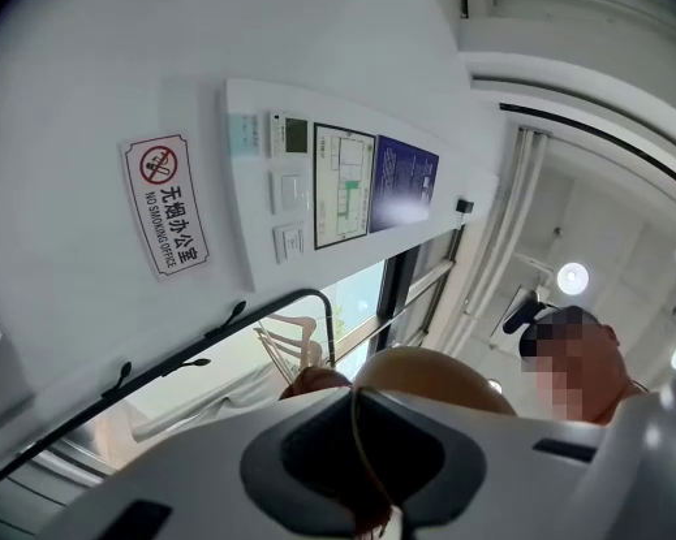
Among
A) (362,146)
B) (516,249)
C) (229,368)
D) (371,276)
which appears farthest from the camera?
(516,249)

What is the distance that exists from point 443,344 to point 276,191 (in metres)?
4.631

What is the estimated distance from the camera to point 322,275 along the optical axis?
0.582m

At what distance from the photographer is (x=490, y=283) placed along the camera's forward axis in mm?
2875

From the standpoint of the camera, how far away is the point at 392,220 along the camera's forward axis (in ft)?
2.386

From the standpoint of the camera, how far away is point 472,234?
2.767m

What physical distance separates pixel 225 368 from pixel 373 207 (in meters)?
0.818

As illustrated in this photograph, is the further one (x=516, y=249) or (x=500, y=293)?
(x=500, y=293)

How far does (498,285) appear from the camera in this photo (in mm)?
3035

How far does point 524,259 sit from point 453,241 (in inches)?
53.46

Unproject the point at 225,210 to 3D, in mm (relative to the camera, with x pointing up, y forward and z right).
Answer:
(126, 373, -230)

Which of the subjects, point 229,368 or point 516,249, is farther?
point 516,249

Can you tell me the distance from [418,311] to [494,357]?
2.375 m

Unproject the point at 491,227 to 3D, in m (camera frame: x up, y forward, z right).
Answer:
(0.756, 2.652, 2.464)

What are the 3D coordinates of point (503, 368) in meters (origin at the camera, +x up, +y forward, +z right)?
(-2.134, 3.179, 3.690)

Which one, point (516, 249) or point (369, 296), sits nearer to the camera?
point (369, 296)

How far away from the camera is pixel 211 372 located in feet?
2.065

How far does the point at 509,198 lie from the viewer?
2.326 metres

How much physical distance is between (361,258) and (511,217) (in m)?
3.291

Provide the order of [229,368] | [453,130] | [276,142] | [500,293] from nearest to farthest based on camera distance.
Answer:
[276,142] < [229,368] < [453,130] < [500,293]

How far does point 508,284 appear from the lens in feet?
9.501

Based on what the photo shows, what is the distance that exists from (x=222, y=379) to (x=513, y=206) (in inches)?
152.18

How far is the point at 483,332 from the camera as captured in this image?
3.427m
